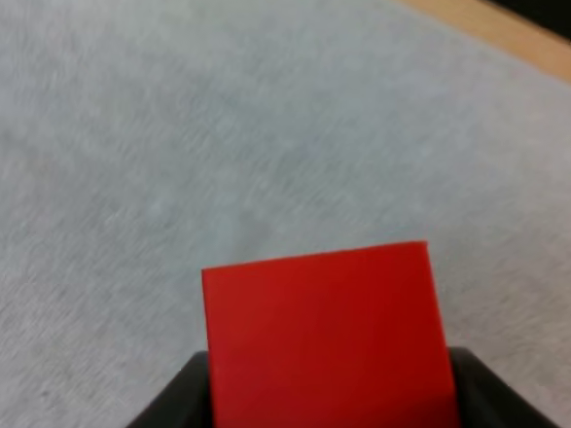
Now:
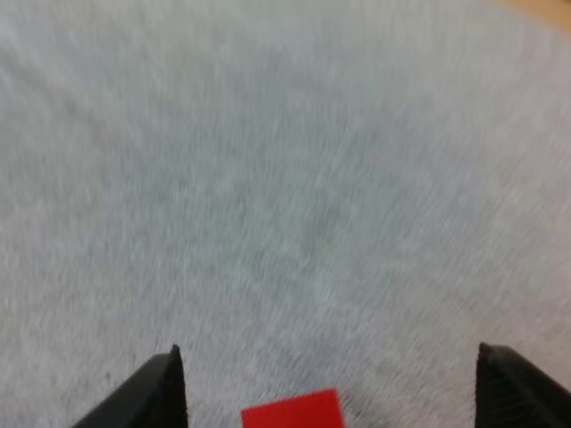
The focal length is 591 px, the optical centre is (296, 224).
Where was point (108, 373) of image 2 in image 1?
[45, 390]
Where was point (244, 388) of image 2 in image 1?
hidden
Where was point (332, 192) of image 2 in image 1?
[258, 211]
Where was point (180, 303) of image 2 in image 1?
[112, 325]
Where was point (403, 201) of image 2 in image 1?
[326, 219]
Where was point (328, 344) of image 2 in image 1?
hidden
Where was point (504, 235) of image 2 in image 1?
hidden
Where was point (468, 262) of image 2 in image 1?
hidden
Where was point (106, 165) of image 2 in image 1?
[40, 192]
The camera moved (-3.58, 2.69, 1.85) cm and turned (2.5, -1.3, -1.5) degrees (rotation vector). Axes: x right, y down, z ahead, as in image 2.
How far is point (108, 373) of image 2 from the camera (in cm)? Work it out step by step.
Match in image 1: (45, 390)
Lens distortion: small
Corrected for the turn = (45, 390) rotated by (-2.5, 1.3, 1.5) degrees = (53, 410)
Parallax in x = 53 - 108 = -55 px
Pixels from centre = 53 - 296 = -243 px
Depth = (focal length × move right - pixels from centre × move ahead) / parallax = (591 × (-3.58) - (-243) × 1.85) / (-55) = (-2115.78 - (-449.55)) / (-55) = -1666.23 / (-55) = 30.3 cm
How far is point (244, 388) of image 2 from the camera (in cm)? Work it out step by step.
Match in image 1: hidden, so can't triangulate
Depth by eye ≈ 29.7 cm
